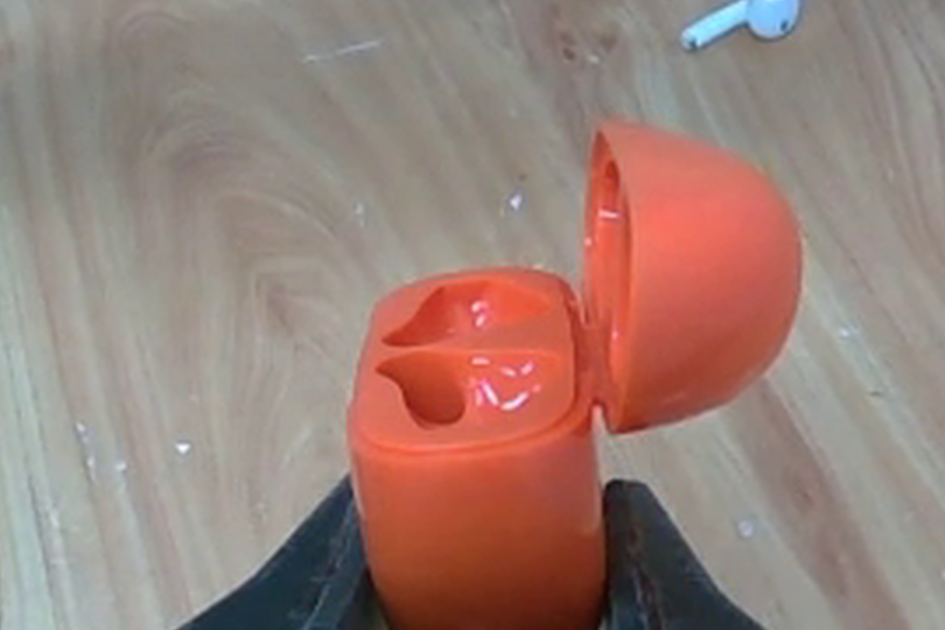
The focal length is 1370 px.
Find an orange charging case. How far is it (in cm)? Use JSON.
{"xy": [488, 362], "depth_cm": 11.7}
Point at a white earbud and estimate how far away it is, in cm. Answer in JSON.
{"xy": [768, 12], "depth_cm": 36.7}
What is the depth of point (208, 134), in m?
0.364
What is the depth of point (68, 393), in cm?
32.7
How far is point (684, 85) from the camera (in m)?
0.368
